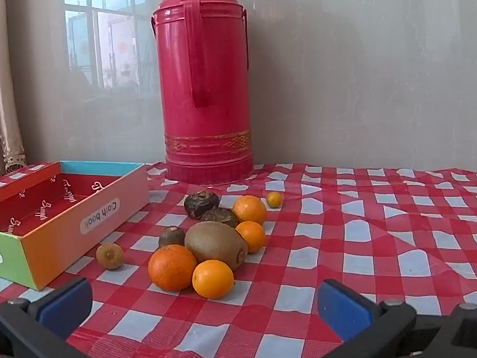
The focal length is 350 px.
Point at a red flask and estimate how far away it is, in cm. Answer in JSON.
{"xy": [197, 22], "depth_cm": 42.8}
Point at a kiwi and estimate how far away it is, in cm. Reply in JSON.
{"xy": [208, 239], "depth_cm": 29.9}
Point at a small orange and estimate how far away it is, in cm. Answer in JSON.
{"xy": [172, 264], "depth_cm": 28.4}
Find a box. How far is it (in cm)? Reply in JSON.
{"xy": [32, 199], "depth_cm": 47.7}
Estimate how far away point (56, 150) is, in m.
0.832
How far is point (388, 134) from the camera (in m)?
0.563
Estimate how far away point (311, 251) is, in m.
0.334
